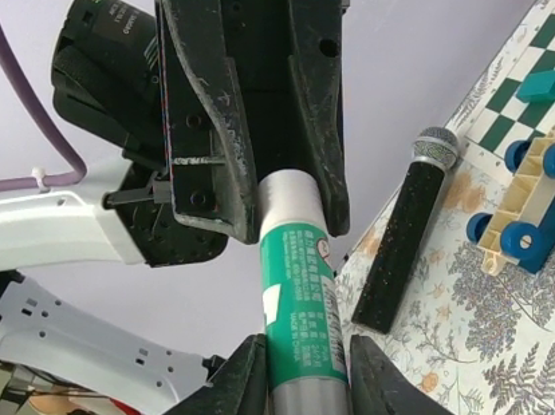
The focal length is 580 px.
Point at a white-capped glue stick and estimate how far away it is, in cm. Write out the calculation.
Pixel: (302, 315)
Edge pixels: (265, 317), (337, 313)
Size in pixels = sqrt((337 - 265)^2 + (317 - 313)^2) = 72 px
Actual size: about 1.8 cm
Depth = focal length * actual size / size in pixels = 580 * 1.8 / 72 = 14.5 cm
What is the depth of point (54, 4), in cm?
65.9
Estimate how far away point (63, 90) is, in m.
0.30
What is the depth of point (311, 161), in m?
0.19
